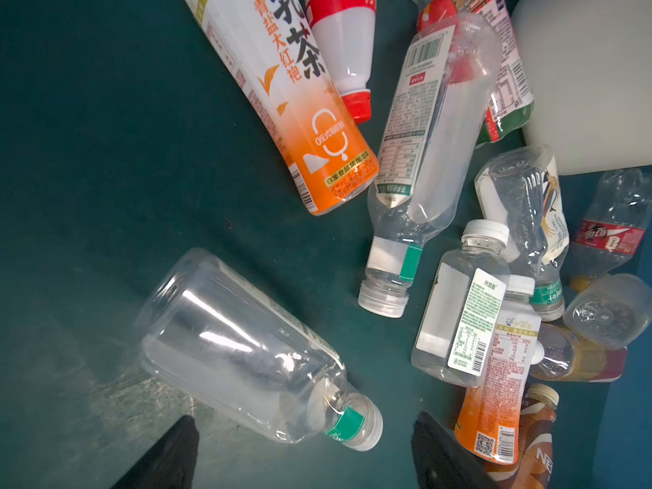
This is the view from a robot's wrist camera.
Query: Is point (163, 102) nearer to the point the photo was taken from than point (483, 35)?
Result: yes
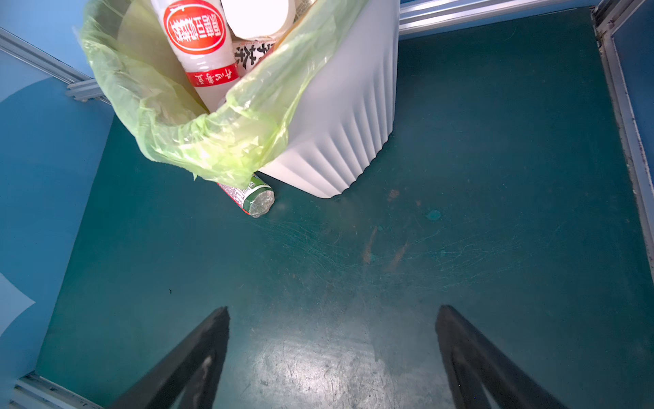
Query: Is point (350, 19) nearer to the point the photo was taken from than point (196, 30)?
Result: yes
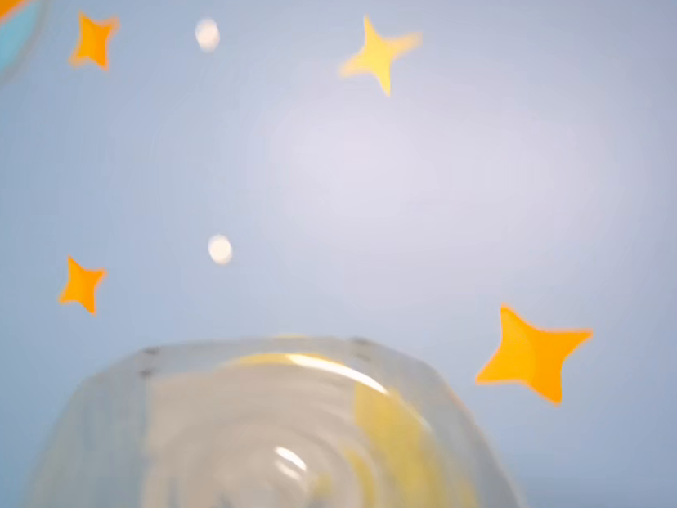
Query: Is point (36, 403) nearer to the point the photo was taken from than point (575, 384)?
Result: no
